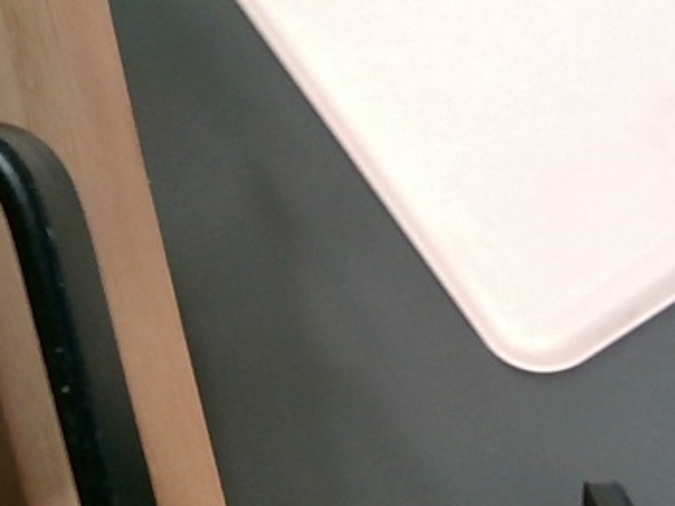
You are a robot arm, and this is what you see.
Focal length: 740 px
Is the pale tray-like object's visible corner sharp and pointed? No, it's rounded.
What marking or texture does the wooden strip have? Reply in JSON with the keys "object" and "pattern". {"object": "wooden strip", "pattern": "faint wood grain"}
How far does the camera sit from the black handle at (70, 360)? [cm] 12.0
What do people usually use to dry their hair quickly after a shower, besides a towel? A hairdryer.
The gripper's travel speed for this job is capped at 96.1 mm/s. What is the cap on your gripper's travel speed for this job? My gripper's travel speed is capped at 96.1 mm/s.
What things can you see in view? I can see a pale pinkish-white tray-like object, a dark grey surface, a light wooden panel, a curved black handle-like bar and a small dark object at the bottom edge.
